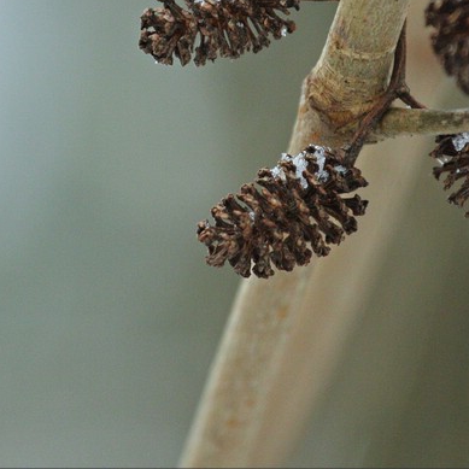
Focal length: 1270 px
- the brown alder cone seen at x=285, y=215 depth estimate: 12 centimeters.
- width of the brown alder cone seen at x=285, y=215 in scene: 1 centimeter.
